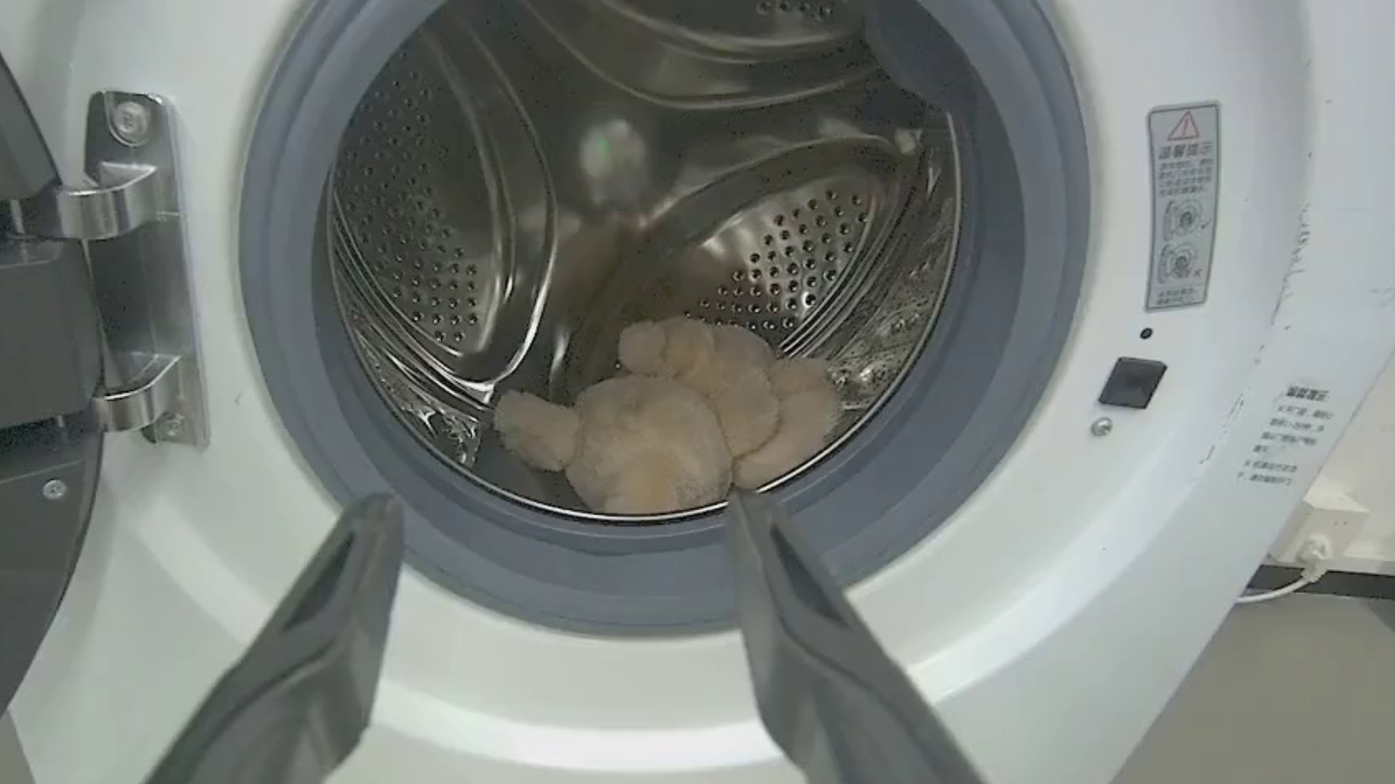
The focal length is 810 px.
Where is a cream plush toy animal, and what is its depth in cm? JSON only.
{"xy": [710, 420], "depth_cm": 62.9}
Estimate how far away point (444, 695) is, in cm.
43.5
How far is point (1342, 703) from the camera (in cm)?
90.1
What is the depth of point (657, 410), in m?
0.617
